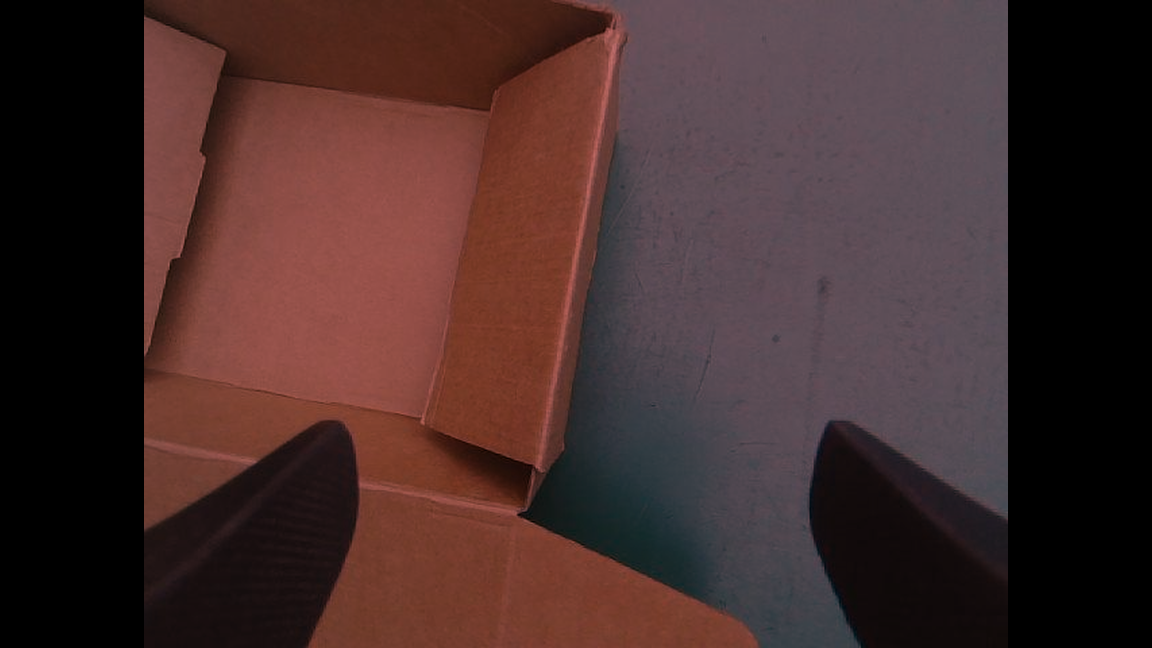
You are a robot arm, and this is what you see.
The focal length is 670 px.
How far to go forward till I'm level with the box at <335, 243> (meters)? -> 0.258 m
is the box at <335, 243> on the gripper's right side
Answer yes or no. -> no
